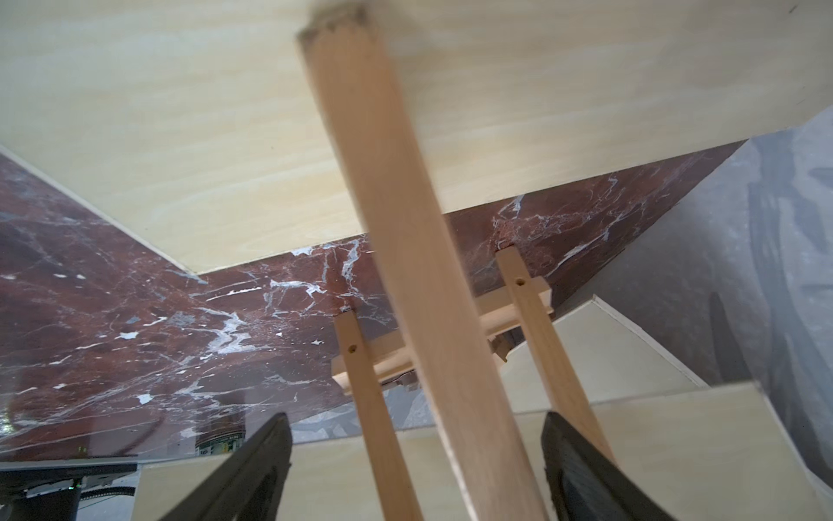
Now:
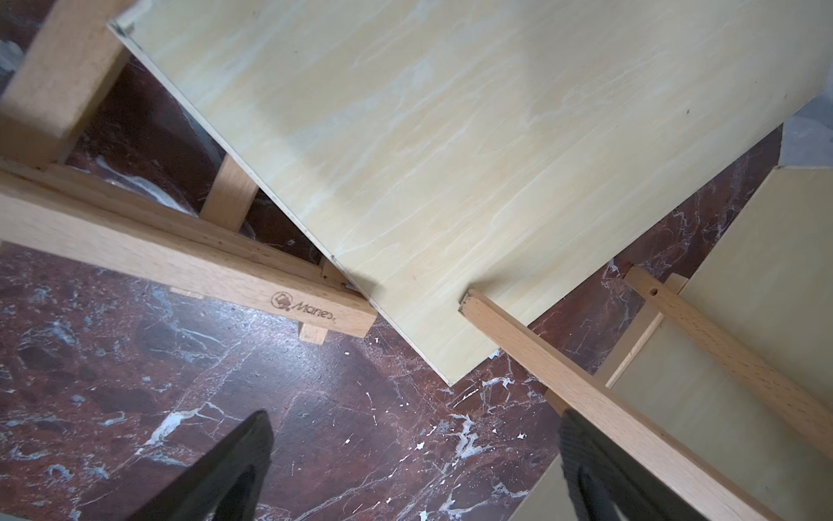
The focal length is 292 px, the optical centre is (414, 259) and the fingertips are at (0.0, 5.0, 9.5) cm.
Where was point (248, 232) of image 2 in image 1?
out of view
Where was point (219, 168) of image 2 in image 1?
out of view
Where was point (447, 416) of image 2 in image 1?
[193, 309]
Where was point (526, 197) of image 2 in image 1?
out of view
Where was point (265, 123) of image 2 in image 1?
out of view
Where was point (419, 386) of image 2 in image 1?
[113, 255]
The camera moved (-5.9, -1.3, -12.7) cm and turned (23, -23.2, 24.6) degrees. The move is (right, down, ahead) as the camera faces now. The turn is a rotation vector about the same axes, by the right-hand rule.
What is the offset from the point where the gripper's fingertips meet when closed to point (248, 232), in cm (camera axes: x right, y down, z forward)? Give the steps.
Match in image 1: out of view, so can't triangulate
Estimated depth ≈ 18.0 cm
Right of the camera = (x − centre x) × depth ÷ focal length = (248 − 414) × 18.0 ÷ 292 = -10.2 cm
Down from the camera = (y − centre y) × depth ÷ focal length = (232 − 259) × 18.0 ÷ 292 = -1.7 cm
Offset = (right, down, depth) − fingertips = (-10.2, -1.7, 18.0) − (0.0, 5.0, 9.5) = (-10.2, -6.7, 8.5) cm
Would closing now pinch that exact spot? no
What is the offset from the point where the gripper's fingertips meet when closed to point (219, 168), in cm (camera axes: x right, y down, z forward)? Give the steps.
Match in image 1: out of view, so can't triangulate
Estimated depth ≈ 16.3 cm
Right of the camera ≈ -10.9 cm
Down from the camera ≈ -4.7 cm
Offset = (right, down, depth) − fingertips = (-10.9, -4.7, 16.3) − (0.0, 5.0, 9.5) = (-10.9, -9.7, 6.8) cm
Would closing now pinch that exact spot? no
